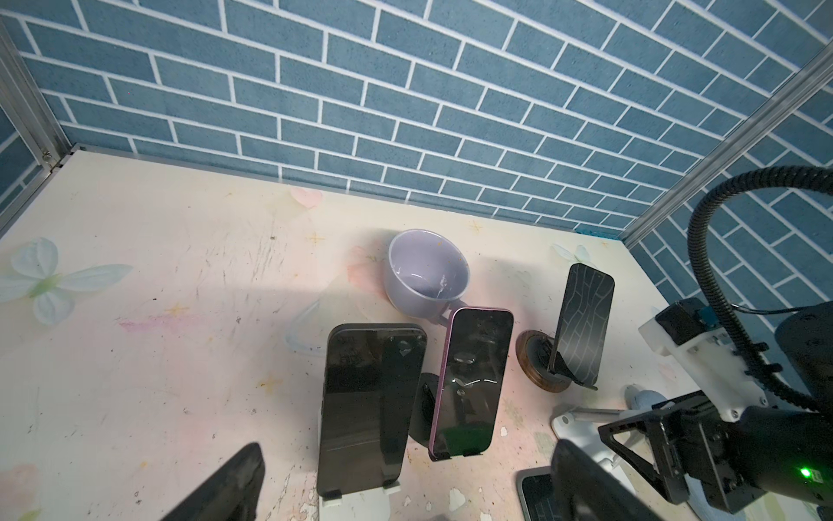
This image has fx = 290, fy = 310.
**Question:** How far ahead of your fingertips is the lilac bowl at (426, 274), counting only the way the gripper faces? Measure in cm. Number only.
**Answer:** 35.2

**Question:** how much sideways and how much vertical for the gripper to target the white stand at (356, 502)
Measure in cm.
**Answer:** 4.4 to the left, 21.1 down

**Question:** Under 7 cm from my fingertips to the black phone at (369, 407)?
**Answer:** No.

**Question:** would 8.2 cm of forward travel leave the gripper short of the purple-edged phone at (473, 383)
**Answer:** Yes.

**Question:** What is the depth gap between the gripper fingertips and the white stand at (356, 502), along the approach direction only? Measure in cm. Number only.
**Answer:** 10.2

**Question:** side-to-side offset of the lilac bowl at (426, 274) from fingertips
Measure in cm.
**Answer:** 3.8 to the right

